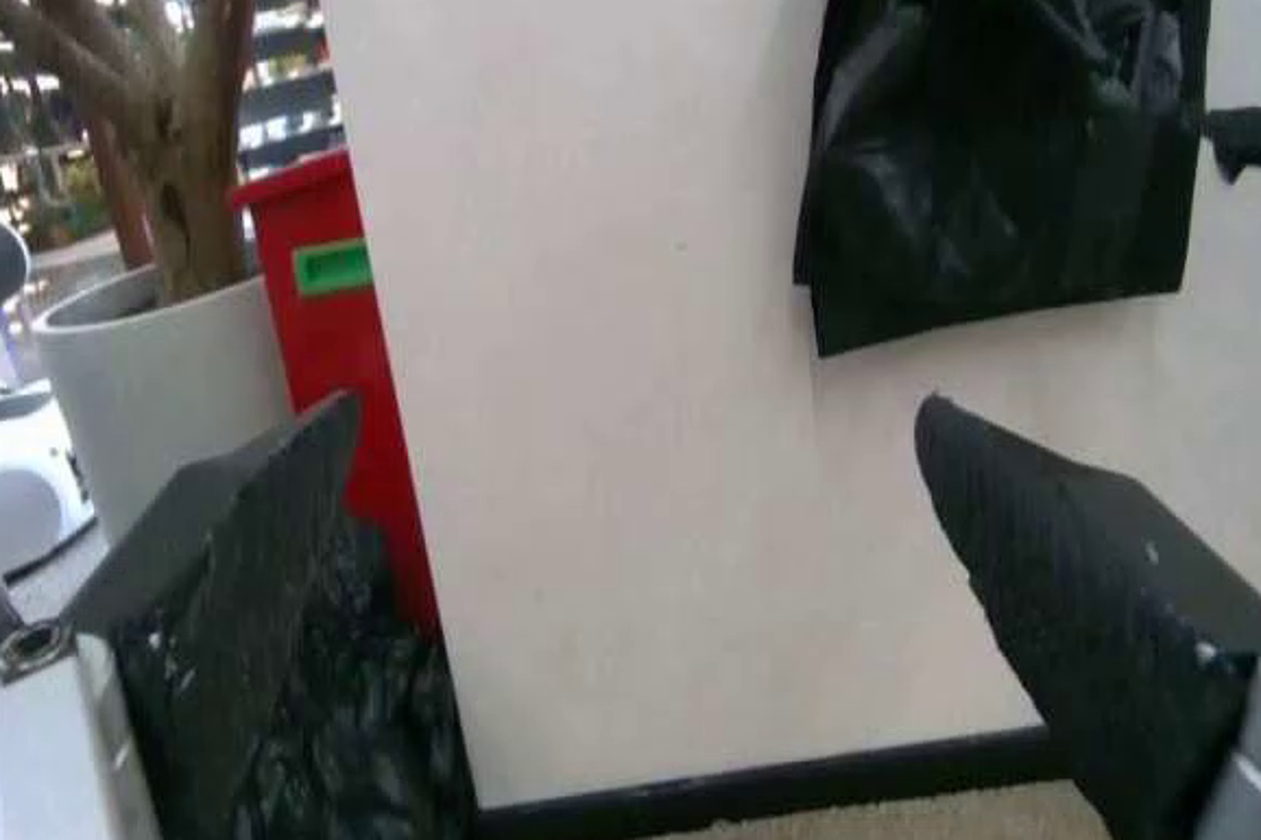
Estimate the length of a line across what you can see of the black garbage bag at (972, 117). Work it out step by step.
Physical size ≈ 30.8 cm
Opposite edges: (815, 104), (1199, 138)
Size in the image = √((1199 - 815)² + (138 - 104)²) = 386 px
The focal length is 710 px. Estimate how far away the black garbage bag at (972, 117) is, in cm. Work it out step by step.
Depth = focal length × physical size / size in the image = 710 × 30.8 / 386 = 56.7 cm
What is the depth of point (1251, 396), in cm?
64.4
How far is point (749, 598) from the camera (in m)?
0.713
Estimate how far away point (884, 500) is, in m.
0.681
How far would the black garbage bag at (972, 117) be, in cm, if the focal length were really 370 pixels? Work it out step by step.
Depth = focal length × physical size / size in the image = 370 × 30.8 / 386 = 29.5 cm
